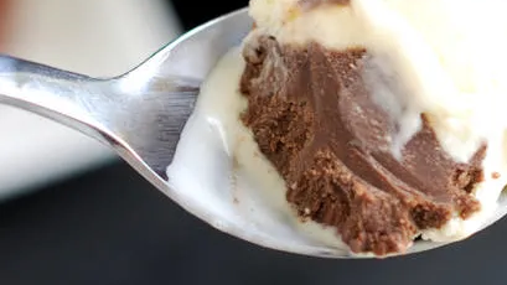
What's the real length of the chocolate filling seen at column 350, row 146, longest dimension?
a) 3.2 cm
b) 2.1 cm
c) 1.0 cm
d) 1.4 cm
a
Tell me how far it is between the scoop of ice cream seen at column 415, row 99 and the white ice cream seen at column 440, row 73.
0.4 cm
